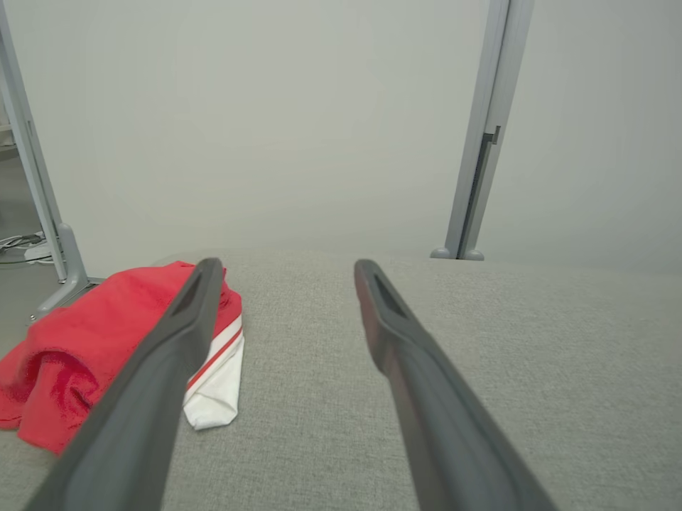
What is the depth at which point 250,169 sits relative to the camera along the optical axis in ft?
2.415

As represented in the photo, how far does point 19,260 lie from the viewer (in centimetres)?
108.9

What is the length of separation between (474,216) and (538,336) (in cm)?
46.7

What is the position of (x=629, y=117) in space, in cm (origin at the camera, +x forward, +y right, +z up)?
(65.5, 51.2, 24.7)

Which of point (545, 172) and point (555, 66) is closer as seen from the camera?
point (555, 66)

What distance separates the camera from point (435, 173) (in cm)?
72.4

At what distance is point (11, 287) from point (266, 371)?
120.0 cm

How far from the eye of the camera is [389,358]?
82 millimetres

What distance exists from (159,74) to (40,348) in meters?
0.656

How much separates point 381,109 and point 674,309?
0.514 meters

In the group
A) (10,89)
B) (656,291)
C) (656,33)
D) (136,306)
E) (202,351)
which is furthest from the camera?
(10,89)

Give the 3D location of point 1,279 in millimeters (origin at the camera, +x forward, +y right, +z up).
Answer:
(984, -1111, -84)

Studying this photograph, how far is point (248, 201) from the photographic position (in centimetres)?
77.1

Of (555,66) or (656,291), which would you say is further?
(555,66)

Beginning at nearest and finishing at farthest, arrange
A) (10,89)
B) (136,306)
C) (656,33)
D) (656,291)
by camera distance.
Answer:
(136,306) < (656,291) < (656,33) < (10,89)

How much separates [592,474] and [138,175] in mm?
881

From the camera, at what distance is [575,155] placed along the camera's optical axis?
0.691 metres

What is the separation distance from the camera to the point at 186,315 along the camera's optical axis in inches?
2.95

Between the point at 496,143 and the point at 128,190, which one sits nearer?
the point at 496,143

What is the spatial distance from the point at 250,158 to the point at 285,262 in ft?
1.191

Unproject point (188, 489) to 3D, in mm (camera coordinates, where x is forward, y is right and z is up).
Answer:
(199, -91, -142)

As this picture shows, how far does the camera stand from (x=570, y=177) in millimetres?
711

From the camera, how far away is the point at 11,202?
1.575 meters
